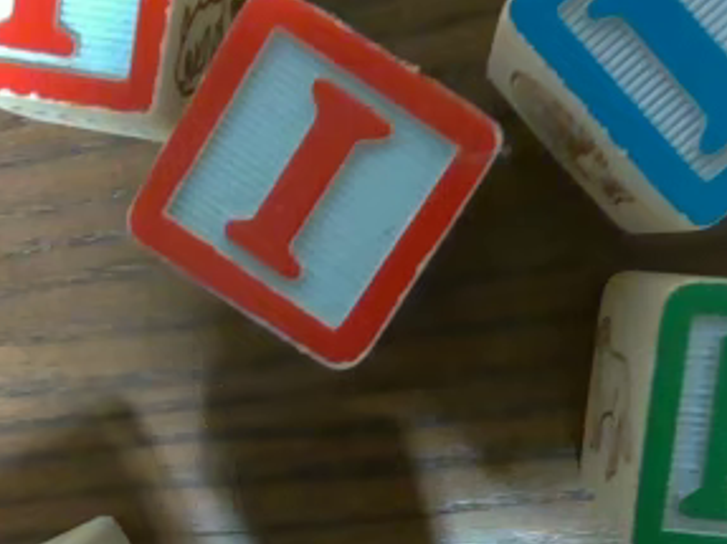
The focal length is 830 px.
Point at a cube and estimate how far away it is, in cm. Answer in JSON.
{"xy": [328, 155], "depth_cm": 8.4}
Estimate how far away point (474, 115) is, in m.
0.081
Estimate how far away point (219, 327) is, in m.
0.121
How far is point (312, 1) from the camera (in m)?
0.111
